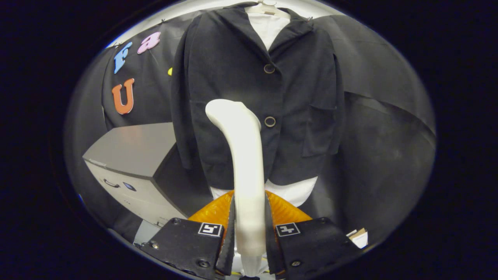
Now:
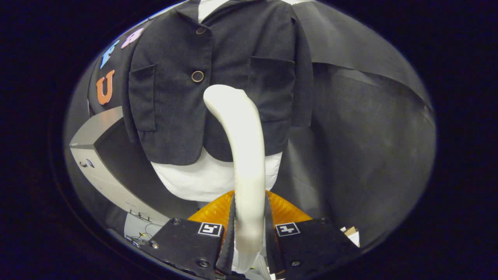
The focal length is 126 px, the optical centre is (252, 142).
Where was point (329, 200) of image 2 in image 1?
[344, 208]
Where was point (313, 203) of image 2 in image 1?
[328, 211]
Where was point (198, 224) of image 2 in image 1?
on the gripper
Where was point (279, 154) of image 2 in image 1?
[316, 177]
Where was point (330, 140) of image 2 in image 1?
[348, 159]
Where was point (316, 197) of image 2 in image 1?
[333, 206]
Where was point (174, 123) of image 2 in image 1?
hidden
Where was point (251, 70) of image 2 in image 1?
[309, 117]
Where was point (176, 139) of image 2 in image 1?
hidden
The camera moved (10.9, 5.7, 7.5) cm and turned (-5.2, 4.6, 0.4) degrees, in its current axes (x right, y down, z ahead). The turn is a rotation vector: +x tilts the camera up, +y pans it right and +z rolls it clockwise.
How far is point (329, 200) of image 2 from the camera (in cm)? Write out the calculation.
In image 1: (344, 208)
Lens distortion: too large to triangulate
Estimated depth ≈ 48.9 cm
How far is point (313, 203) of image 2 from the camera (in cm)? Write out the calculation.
In image 1: (328, 211)
Lens distortion: too large to triangulate
Estimated depth ≈ 60.6 cm
